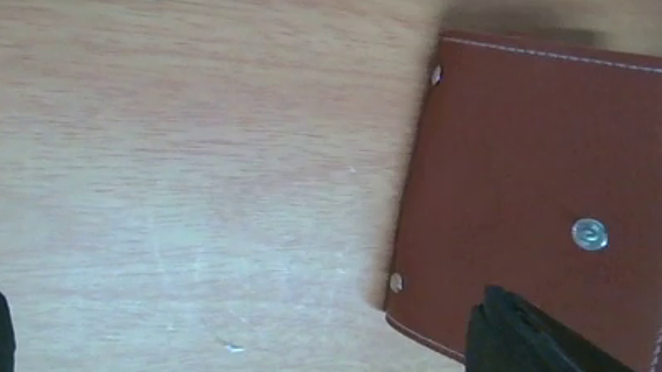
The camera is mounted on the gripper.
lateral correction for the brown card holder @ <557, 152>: right
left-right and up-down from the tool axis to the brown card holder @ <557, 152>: 3.6 in to the right and 1.0 in down
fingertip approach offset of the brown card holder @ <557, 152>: 3.6 in
